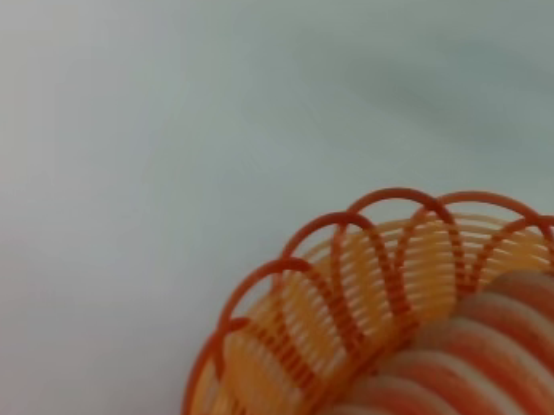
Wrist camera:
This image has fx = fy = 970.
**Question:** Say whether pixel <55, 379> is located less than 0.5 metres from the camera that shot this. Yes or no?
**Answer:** yes

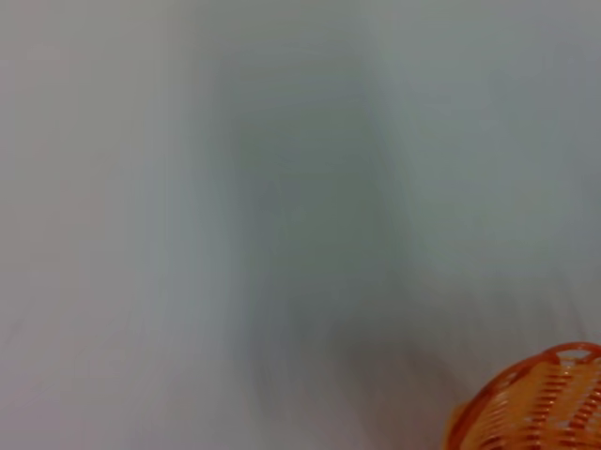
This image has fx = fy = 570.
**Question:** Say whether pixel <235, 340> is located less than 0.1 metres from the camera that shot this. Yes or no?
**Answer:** no

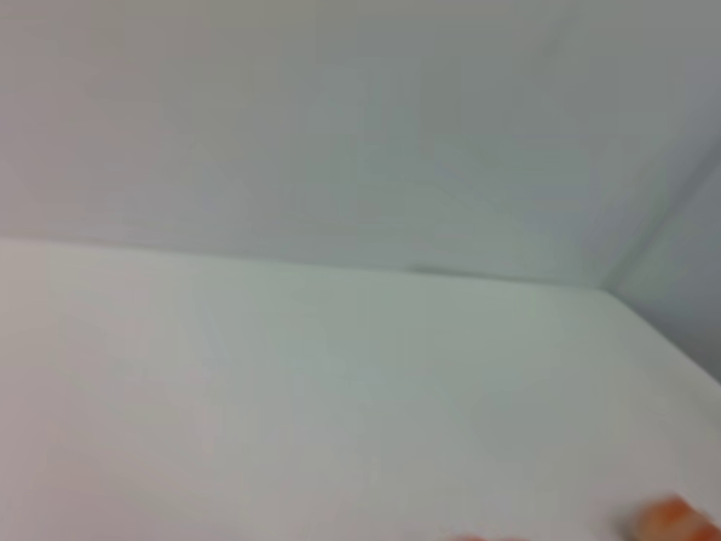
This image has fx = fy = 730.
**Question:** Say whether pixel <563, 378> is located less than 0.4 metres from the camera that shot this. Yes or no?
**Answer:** no

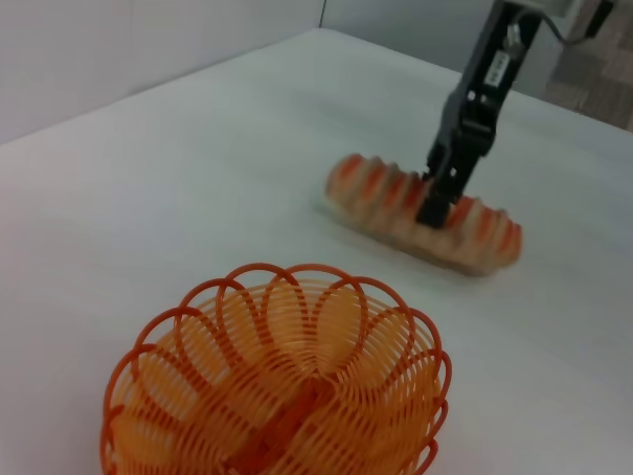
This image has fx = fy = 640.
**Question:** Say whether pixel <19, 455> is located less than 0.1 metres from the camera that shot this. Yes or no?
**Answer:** no

